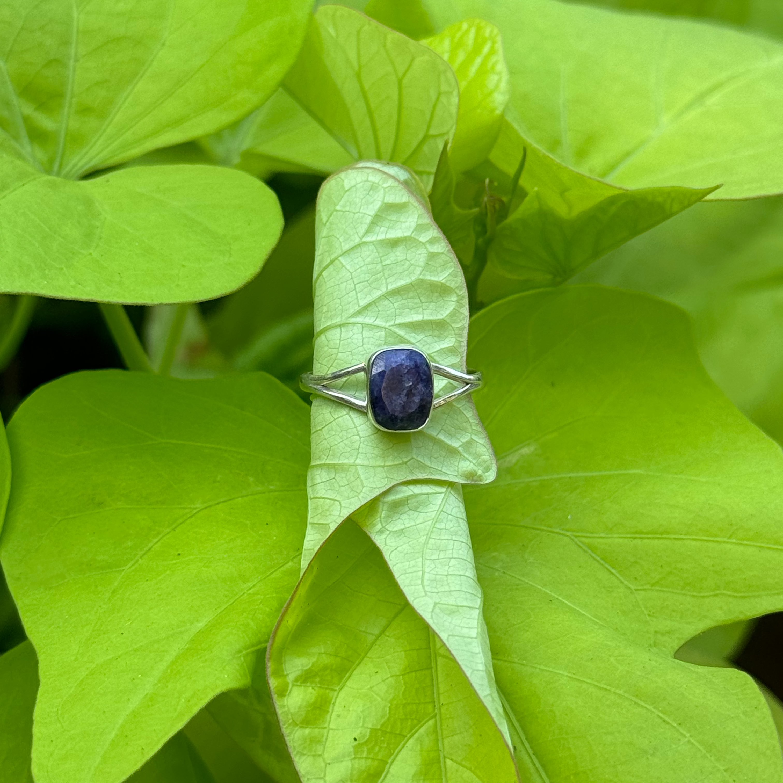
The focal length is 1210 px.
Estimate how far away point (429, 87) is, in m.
0.153
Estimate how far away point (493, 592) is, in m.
0.144
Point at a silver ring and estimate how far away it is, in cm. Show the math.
Pixel: (394, 388)
Endpoints: (302, 388), (481, 384)
Apparent size = sqrt((481 - 302)^2 + (388 - 384)^2) = 179 px
Physical size: about 2.0 cm
Depth = focal length * physical size / apparent size = 1210 * 2.0 / 179 = 13.5 cm
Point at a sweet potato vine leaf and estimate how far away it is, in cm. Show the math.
Pixel: (365, 461)
Endpoints: (361, 164), (502, 727)
Apparent size = sqrt((502 - 361)^2 + (727 - 164)^2) = 580 px
Physical size: about 6.6 cm
Depth = focal length * physical size / apparent size = 1210 * 6.6 / 580 = 13.8 cm
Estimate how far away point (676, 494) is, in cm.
15.2
